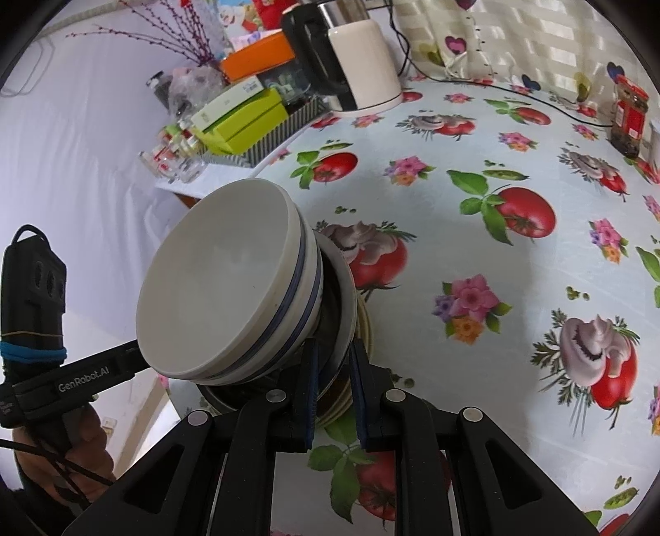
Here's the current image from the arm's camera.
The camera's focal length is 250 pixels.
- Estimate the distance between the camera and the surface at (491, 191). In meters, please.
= 0.208
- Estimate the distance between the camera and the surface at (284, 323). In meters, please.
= 0.099
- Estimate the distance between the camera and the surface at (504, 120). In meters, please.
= 0.255
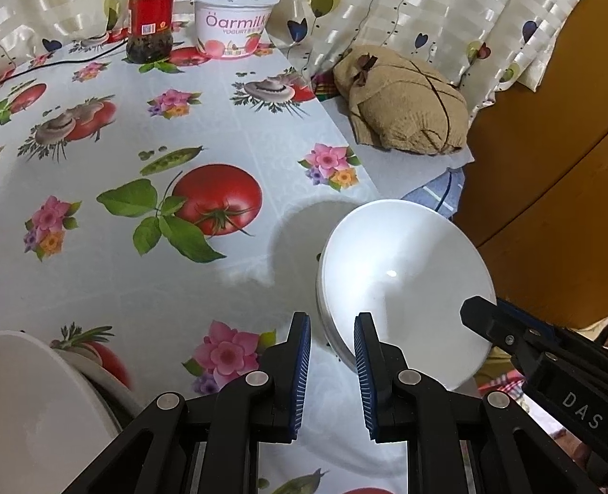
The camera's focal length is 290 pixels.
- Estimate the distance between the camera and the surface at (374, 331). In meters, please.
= 0.100
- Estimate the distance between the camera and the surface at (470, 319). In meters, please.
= 0.141
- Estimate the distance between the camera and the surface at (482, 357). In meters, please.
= 0.130
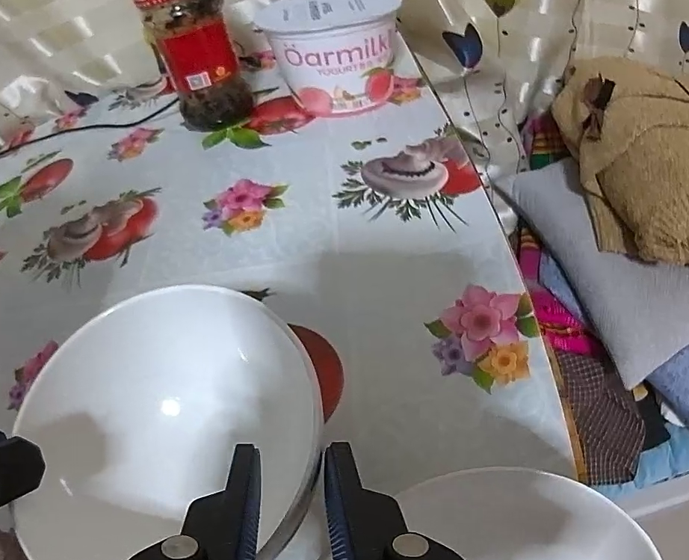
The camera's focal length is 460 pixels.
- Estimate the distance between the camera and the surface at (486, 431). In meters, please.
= 0.178
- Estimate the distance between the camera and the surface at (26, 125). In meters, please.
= 0.467
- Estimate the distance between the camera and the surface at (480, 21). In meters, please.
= 0.433
